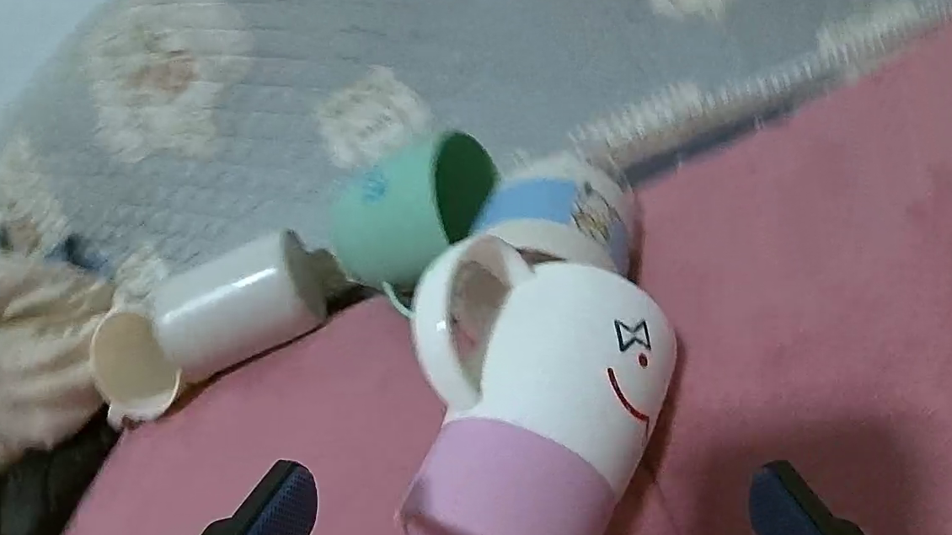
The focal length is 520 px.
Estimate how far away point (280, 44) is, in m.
0.361
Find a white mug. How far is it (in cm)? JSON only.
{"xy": [247, 302], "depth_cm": 29.8}
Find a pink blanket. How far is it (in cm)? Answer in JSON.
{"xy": [939, 291], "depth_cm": 16.5}
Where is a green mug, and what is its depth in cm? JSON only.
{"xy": [392, 218], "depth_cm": 27.4}
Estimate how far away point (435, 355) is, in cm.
15.7
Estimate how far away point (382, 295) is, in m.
0.350
